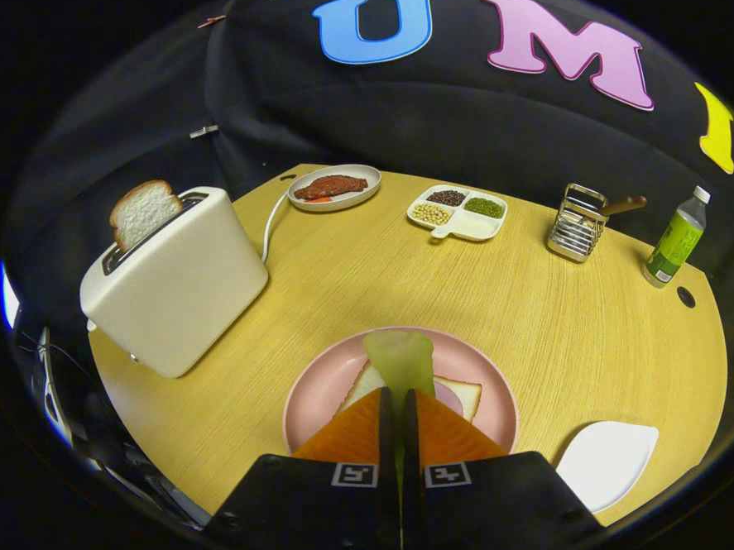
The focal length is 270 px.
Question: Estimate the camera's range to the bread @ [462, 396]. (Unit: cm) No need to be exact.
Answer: 20 cm from the camera.

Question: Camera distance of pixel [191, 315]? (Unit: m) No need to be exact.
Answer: Somewhere near 0.26 m.

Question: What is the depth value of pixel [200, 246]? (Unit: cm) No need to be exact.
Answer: Roughly 24 cm from the viewpoint.

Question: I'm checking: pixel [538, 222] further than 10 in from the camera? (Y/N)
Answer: Y

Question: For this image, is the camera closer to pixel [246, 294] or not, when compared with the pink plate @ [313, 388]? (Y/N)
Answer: N

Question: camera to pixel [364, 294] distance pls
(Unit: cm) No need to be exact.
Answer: Roughly 34 cm.

